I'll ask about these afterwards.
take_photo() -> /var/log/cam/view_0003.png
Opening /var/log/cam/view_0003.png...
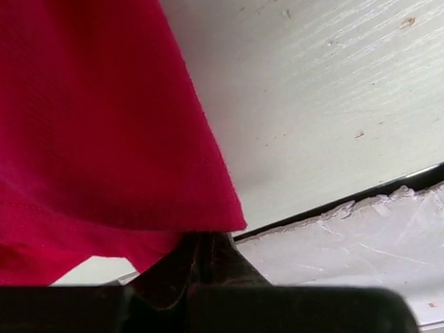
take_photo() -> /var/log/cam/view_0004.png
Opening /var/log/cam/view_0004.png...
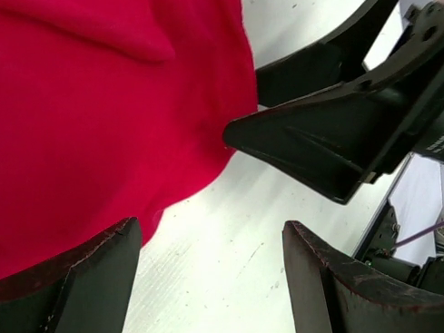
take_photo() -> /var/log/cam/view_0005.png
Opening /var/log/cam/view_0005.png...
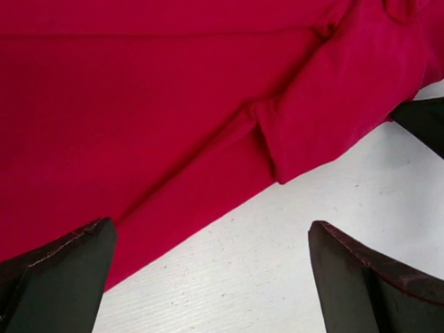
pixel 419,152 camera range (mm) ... 388
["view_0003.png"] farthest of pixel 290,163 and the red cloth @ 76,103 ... pixel 290,163
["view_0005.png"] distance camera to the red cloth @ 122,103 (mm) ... 226
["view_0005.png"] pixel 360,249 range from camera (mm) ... 106
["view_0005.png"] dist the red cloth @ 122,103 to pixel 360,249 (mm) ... 172
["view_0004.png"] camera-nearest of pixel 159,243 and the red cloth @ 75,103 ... red cloth @ 75,103
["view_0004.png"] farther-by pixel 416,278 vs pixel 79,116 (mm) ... 227
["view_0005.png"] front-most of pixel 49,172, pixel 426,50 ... pixel 49,172
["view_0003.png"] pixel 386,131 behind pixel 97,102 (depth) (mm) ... 35
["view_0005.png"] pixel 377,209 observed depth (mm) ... 377
